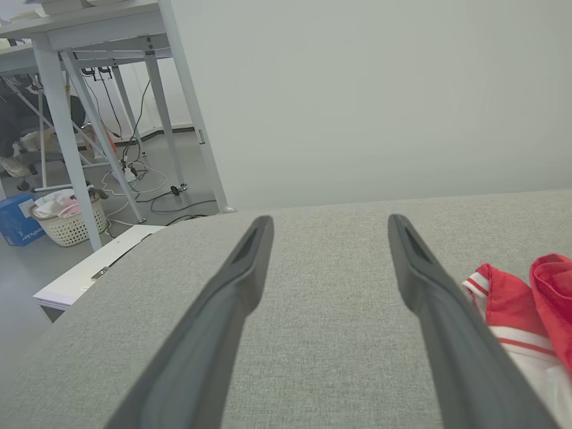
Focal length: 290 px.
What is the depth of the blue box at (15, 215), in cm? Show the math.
True size ≈ 21.4 cm
Endpoints: (8, 198), (26, 243)
Apparent size = sqrt((26 - 8)^2 + (243 - 198)^2) = 48 px
Depth = focal length * true size / apparent size = 290 * 21.4 / 48 = 129.3 cm
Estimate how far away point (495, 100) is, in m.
0.576
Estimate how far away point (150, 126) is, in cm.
271.4
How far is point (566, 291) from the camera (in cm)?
20.8
